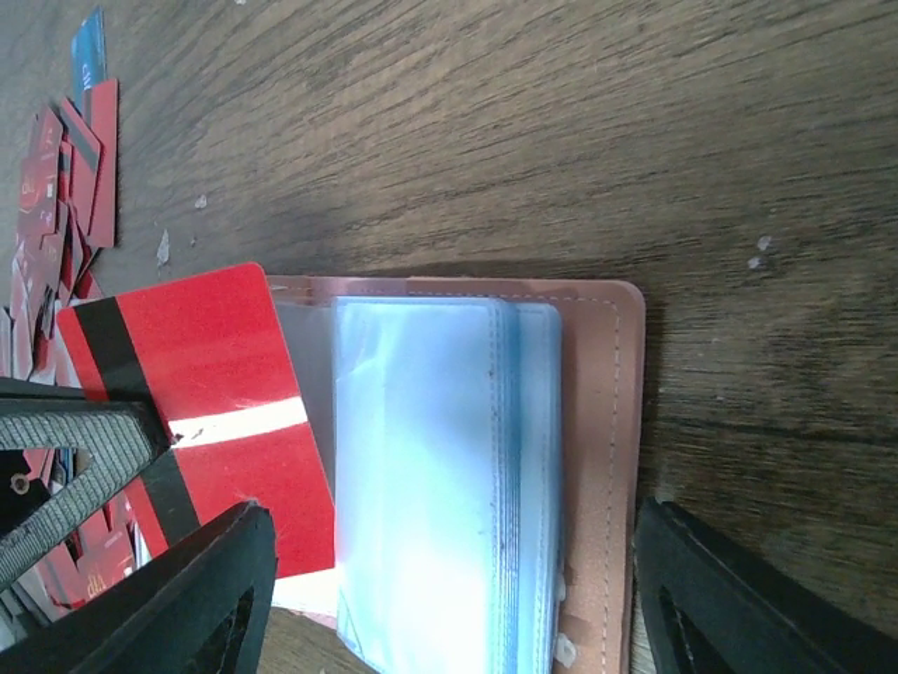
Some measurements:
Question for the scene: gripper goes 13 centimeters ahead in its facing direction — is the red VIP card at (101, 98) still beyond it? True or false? true
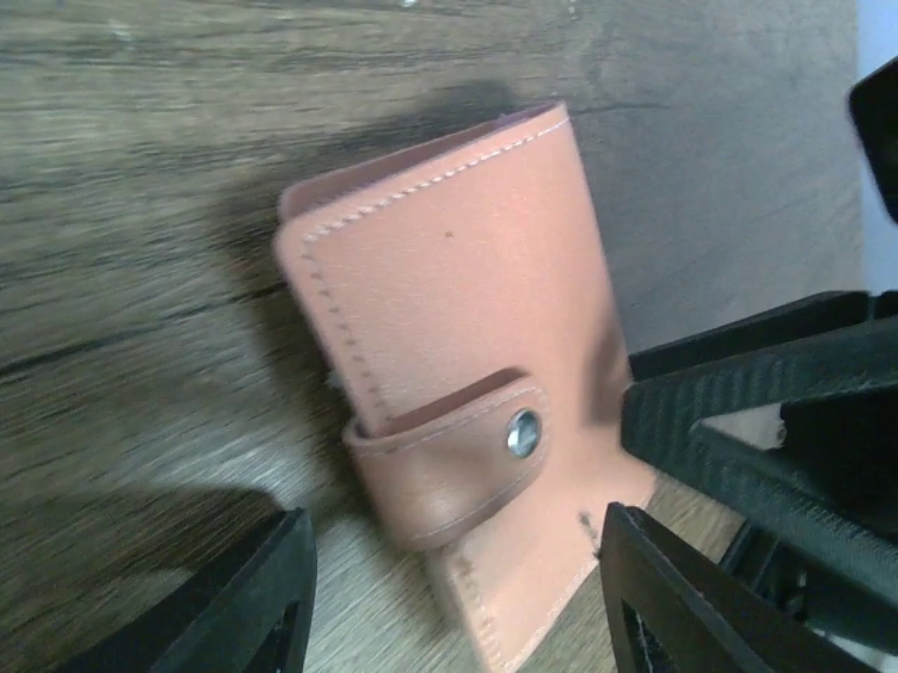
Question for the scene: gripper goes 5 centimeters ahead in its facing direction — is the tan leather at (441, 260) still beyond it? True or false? false
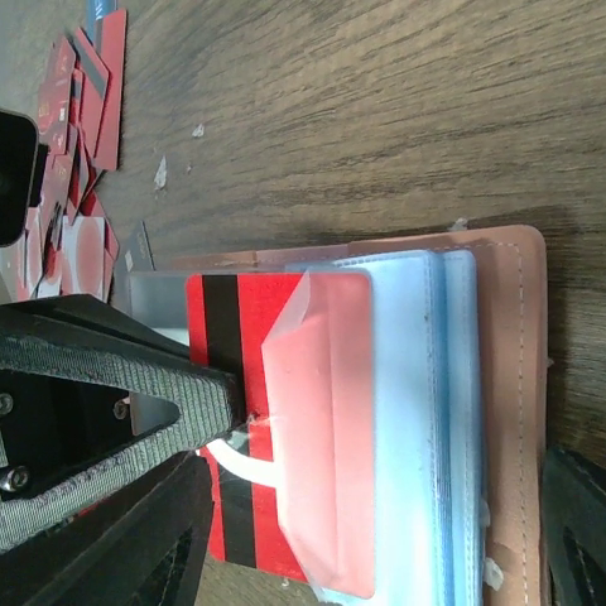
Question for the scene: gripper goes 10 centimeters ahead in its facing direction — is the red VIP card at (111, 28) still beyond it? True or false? true
